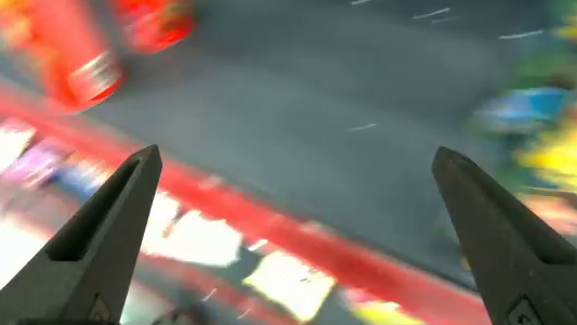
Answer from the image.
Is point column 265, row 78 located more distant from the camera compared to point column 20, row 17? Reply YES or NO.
YES
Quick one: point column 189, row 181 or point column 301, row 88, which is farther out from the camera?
point column 301, row 88
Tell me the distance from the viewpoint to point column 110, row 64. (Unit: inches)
roughly 15.2 inches
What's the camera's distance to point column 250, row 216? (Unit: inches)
roughly 11.7 inches
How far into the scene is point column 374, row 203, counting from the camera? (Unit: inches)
roughly 11.6 inches
